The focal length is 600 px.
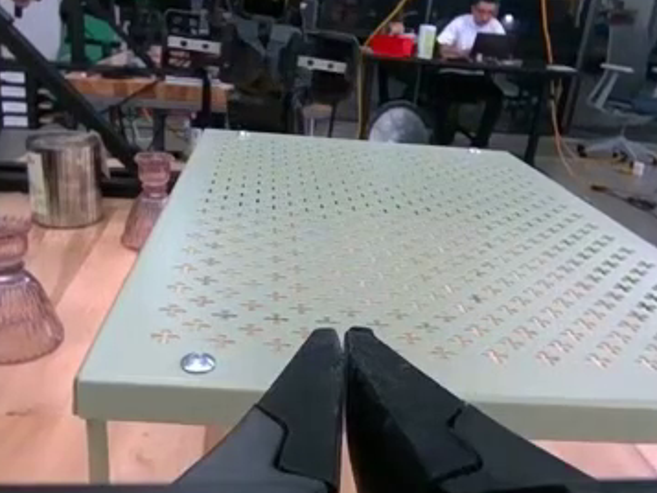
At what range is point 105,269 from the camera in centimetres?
54.6

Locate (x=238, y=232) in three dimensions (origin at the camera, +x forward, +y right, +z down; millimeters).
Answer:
(249, -38, -6)

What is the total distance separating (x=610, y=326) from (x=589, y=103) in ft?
17.07

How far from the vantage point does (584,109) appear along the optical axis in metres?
4.89

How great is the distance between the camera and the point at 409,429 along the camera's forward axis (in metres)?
0.07

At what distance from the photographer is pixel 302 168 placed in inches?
14.05

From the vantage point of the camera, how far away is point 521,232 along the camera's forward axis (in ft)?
0.92

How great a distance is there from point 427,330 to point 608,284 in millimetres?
89

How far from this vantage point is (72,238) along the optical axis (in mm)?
601

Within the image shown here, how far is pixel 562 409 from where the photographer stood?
0.517 feet

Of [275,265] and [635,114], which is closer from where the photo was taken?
[275,265]

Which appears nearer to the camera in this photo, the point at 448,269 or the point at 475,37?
the point at 448,269

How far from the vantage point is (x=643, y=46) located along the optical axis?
186.37 inches

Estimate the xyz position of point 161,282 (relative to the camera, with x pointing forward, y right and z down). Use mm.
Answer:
(198, -56, 12)

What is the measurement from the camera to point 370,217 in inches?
11.17

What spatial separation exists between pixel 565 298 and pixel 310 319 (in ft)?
0.31

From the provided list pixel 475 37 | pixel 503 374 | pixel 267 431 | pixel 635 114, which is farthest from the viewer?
pixel 635 114

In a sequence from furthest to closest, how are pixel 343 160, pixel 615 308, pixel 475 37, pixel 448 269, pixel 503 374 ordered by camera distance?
pixel 475 37 → pixel 343 160 → pixel 448 269 → pixel 615 308 → pixel 503 374

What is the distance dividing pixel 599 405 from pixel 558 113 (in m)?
5.16

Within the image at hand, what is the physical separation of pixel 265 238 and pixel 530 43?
4.62 m

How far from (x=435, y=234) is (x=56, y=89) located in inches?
22.63

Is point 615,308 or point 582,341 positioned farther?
point 615,308

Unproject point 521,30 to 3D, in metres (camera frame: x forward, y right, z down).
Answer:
(4.333, 1.356, -1.521)
